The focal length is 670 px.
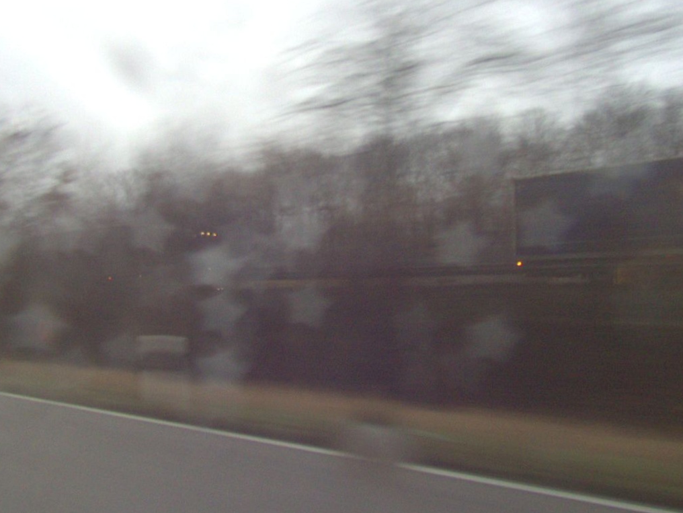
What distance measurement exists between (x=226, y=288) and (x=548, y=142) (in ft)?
22.9

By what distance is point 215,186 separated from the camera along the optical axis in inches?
757

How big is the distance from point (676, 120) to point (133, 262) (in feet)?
39.3

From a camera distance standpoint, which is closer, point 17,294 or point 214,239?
point 214,239

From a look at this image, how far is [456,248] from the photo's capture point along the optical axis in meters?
11.8

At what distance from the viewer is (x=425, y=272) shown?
11752 millimetres

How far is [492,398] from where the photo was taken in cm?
1049

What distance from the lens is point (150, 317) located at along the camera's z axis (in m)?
14.7

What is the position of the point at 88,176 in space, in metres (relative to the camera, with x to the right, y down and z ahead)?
(-9.26, -2.87, 23.80)

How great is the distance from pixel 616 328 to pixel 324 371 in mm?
5013

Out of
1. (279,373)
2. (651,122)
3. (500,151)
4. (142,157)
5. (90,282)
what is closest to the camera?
(279,373)

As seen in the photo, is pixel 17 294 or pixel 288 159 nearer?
pixel 288 159

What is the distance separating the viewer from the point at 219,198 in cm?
1835

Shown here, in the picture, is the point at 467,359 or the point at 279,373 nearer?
the point at 467,359

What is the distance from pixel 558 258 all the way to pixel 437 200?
2.52 metres

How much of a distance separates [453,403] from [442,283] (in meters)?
3.55

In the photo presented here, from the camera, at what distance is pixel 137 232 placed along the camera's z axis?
49.8 feet

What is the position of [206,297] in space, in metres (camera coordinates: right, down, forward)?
(-2.91, 0.86, 14.18)

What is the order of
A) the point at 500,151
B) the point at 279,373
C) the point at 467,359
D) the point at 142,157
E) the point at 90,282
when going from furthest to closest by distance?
the point at 142,157 → the point at 500,151 → the point at 90,282 → the point at 279,373 → the point at 467,359

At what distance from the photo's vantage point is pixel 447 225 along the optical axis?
11.9 meters

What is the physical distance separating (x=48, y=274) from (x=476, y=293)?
463 inches

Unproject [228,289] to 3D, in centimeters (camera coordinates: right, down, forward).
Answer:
(-243, 70, 1418)

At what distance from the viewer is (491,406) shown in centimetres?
1043
